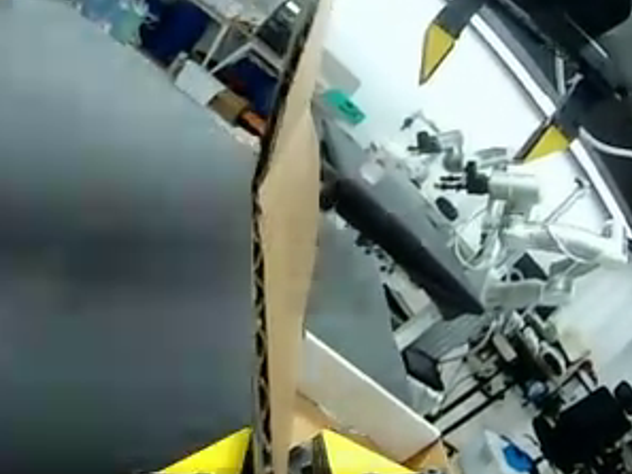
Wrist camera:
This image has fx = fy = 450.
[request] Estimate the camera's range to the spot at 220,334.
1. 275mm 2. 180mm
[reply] 1
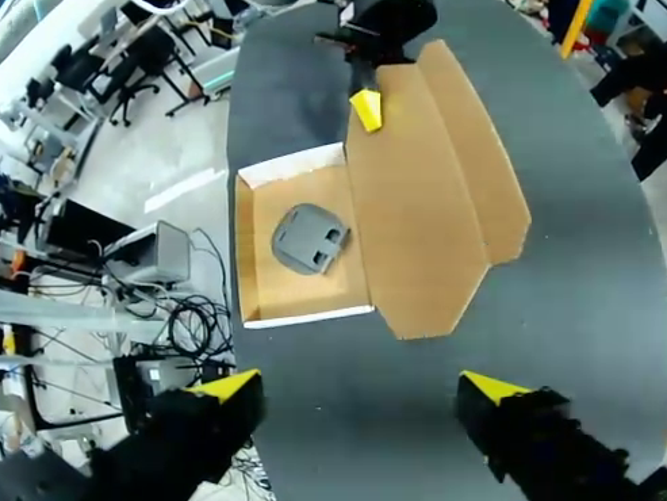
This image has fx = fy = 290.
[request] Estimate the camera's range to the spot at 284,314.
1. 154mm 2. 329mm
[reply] 2
